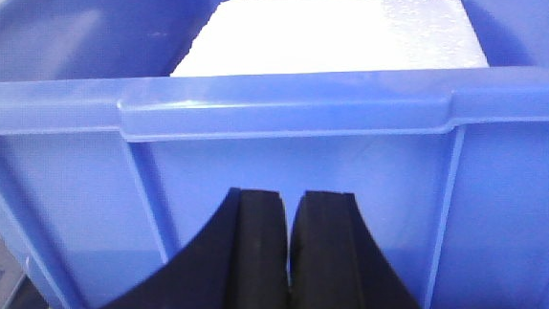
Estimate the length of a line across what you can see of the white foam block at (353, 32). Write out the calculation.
Real span ≈ 25.0 cm
Edge pixels: (195, 37), (473, 29)
Span in pixels = √((473 - 195)² + (37 - 29)²) = 278 px
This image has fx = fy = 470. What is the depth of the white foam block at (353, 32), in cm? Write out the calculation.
Distance = focal length × real span / span in pixels = 470 × 25.0 / 278 = 42.3 cm
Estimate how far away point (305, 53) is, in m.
0.403
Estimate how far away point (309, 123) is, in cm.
14.0
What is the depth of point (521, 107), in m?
0.161
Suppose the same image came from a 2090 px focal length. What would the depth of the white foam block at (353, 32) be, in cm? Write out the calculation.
Distance = focal length × real span / span in pixels = 2090 × 25.0 / 278 = 187.9 cm
